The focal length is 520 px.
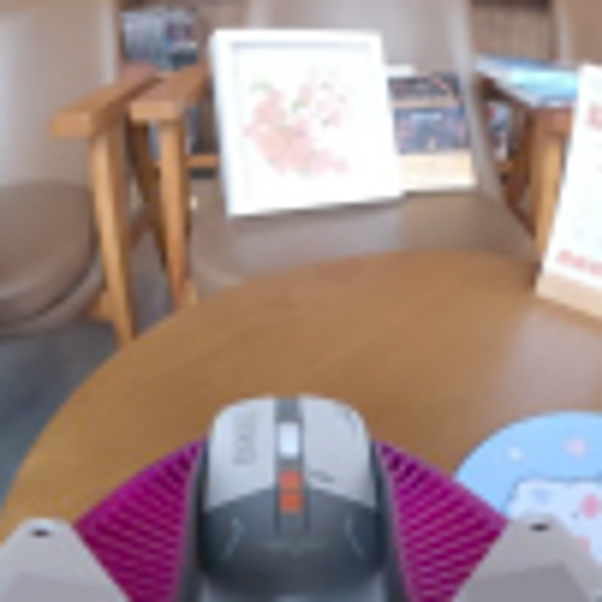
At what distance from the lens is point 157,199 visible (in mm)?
1195

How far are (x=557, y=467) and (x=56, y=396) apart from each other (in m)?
1.07

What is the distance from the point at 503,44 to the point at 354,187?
5.028 feet

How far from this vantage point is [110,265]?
788 millimetres

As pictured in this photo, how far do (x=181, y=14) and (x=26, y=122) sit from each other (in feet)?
3.05

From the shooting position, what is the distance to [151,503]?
0.12 meters

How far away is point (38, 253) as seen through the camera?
714mm

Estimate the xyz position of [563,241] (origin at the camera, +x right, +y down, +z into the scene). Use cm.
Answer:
(24.1, -5.0, 43.5)

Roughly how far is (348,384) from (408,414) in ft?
0.16

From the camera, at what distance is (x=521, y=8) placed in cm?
174.8

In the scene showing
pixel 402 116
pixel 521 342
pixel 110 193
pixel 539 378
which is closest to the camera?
pixel 539 378

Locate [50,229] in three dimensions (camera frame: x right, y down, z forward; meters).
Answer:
(-0.409, -0.110, 0.778)

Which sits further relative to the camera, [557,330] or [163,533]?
[557,330]

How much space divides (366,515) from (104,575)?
67 mm

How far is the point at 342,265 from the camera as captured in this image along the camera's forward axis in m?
0.51

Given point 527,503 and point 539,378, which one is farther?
point 539,378

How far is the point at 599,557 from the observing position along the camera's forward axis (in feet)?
0.79

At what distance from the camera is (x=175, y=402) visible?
35.8 centimetres

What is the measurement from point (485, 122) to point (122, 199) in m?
0.67

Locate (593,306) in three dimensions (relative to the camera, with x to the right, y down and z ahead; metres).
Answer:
(0.271, 0.011, 0.432)

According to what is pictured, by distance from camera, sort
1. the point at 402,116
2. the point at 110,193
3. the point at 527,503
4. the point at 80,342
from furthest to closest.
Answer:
1. the point at 80,342
2. the point at 402,116
3. the point at 110,193
4. the point at 527,503

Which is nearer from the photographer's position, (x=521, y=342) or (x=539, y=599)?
(x=539, y=599)

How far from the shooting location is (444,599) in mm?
81
